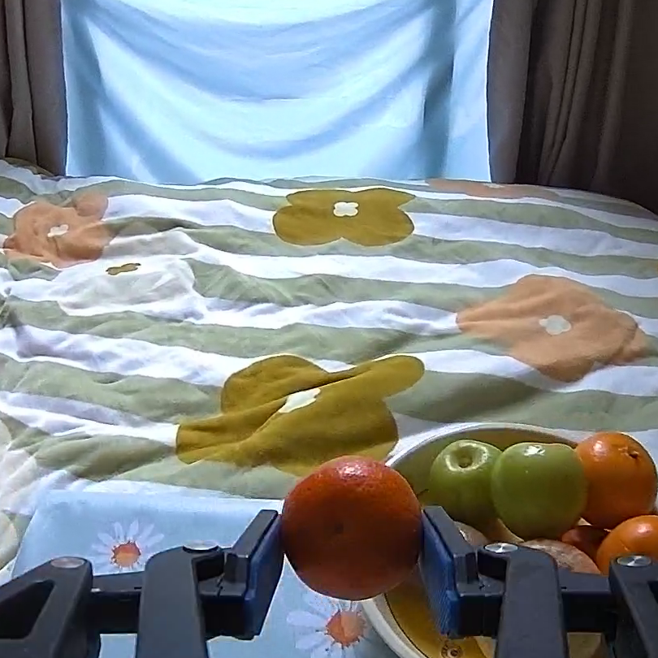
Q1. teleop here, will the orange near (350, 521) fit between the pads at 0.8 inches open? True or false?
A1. false

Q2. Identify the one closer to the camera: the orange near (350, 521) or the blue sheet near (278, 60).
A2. the orange

